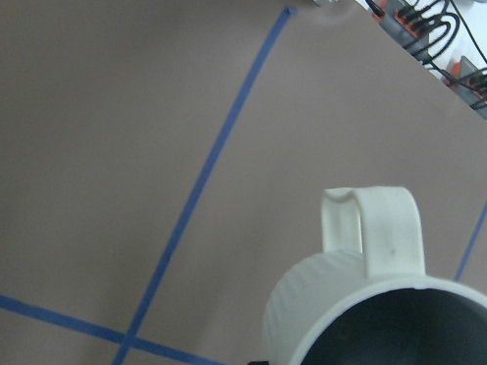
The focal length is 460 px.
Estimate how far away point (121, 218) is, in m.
0.41
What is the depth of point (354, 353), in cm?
16.7
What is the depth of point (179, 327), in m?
0.44
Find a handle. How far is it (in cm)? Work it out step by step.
Position in the image: (372, 222)
Opposite edges: (371, 188), (374, 275)
Span in pixels = √((374 - 371)² + (275 - 188)²) = 87 px
Actual span ≈ 2.5 cm
Depth = focal length × actual span / span in pixels = 460 × 2.5 / 87 = 13.2 cm
